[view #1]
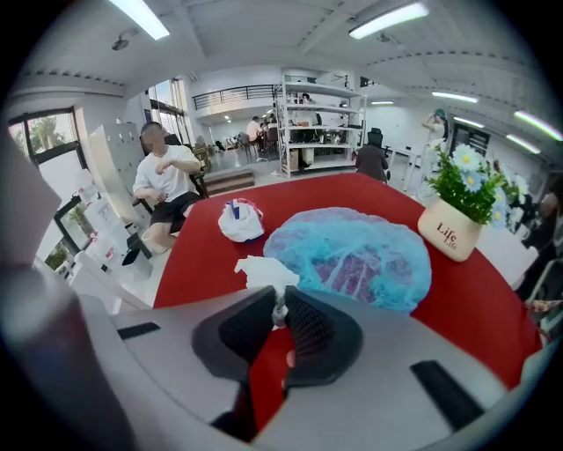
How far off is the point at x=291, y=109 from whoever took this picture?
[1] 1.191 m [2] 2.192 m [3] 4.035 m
2

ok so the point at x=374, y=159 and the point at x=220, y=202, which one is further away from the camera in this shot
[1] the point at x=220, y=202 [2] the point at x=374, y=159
2

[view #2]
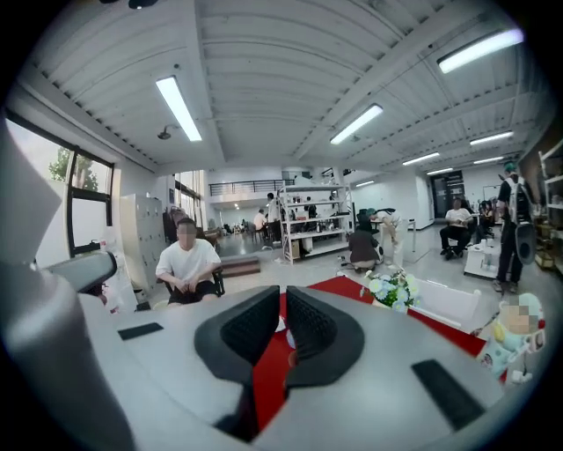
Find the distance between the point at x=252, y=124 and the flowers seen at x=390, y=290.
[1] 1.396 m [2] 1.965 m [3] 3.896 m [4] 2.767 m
4

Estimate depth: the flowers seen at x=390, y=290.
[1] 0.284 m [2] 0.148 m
1

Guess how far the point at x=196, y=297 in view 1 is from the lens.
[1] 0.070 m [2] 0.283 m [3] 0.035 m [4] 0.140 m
4

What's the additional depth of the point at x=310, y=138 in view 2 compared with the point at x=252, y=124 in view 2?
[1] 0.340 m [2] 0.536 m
2

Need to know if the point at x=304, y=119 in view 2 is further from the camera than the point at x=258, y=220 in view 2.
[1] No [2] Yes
1

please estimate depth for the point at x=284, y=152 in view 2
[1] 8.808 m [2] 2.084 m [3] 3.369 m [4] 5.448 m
3

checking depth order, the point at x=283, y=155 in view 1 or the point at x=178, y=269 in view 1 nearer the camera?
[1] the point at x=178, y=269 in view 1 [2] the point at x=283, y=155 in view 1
1

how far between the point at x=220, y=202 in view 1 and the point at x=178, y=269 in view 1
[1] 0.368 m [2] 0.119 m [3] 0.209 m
3

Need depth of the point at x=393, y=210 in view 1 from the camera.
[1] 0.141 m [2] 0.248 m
2

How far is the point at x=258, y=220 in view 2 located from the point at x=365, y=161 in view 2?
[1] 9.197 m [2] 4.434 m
2

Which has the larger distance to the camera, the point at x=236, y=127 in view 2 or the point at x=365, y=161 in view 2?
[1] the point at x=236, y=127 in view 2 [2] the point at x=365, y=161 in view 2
2

